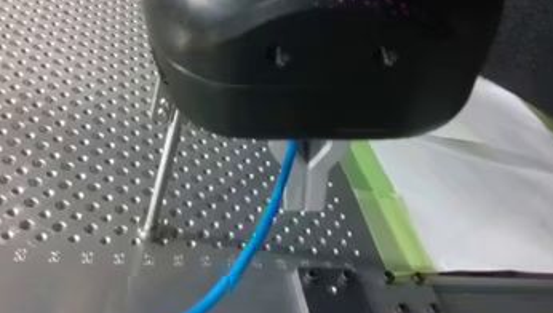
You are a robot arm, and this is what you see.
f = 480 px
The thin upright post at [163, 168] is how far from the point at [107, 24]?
Best guess: 30.5 centimeters.

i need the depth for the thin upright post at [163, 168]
That's 30.7 centimeters.

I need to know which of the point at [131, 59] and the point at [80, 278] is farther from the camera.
That's the point at [131, 59].

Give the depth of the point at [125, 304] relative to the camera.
It's 30.1 centimeters away.

